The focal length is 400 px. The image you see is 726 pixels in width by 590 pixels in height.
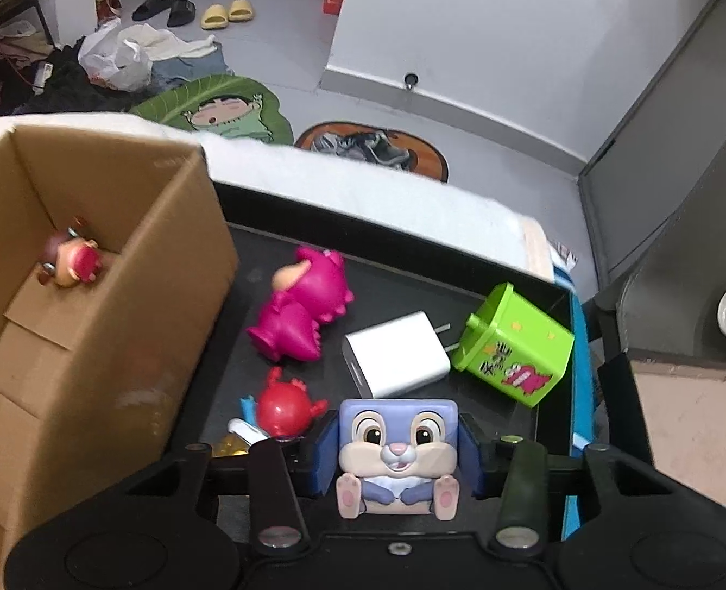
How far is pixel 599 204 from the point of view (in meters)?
1.105

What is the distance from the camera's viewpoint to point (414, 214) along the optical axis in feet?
0.975

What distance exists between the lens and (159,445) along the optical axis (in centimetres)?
16.0

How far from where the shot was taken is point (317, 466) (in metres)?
0.092

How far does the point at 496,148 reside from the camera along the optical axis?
4.025ft

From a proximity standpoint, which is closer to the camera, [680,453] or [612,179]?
[680,453]

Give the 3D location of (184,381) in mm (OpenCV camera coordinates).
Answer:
(-85, 39, 175)

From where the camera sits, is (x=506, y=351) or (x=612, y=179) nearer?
(x=506, y=351)

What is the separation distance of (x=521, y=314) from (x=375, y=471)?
0.127 m

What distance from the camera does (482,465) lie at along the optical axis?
8.9 centimetres

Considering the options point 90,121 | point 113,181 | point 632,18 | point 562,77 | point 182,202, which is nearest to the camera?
point 182,202

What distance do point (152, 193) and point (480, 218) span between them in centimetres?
23.7

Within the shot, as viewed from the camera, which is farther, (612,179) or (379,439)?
(612,179)

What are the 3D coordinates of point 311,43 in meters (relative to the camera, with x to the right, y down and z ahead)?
(-0.224, -0.996, 1.368)

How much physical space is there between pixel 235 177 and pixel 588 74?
117.2 cm

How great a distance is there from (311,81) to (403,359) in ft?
4.193

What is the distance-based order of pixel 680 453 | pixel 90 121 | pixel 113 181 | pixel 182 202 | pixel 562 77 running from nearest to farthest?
pixel 182 202, pixel 113 181, pixel 680 453, pixel 90 121, pixel 562 77

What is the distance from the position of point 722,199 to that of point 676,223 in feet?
0.205

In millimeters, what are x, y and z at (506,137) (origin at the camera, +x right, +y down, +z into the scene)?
(466, -535, 1215)

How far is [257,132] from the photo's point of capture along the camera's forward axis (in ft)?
3.390

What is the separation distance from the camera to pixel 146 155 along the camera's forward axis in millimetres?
160

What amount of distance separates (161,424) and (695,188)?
18.31 inches

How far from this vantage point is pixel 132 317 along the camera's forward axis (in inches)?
5.03
